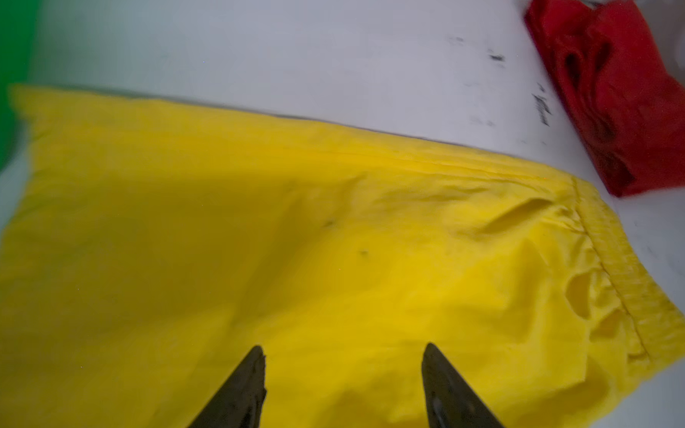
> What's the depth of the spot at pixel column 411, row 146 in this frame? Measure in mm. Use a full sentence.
The spot at pixel column 411, row 146 has a depth from the camera of 255 mm.
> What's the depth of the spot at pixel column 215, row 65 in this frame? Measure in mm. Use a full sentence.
The spot at pixel column 215, row 65 has a depth from the camera of 240 mm.
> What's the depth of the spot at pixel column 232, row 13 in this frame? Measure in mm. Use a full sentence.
The spot at pixel column 232, row 13 has a depth from the camera of 260 mm.
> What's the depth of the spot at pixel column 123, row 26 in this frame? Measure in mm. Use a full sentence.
The spot at pixel column 123, row 26 has a depth from the camera of 225 mm.
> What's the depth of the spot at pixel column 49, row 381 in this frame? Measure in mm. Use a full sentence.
The spot at pixel column 49, row 381 has a depth from the camera of 155 mm.
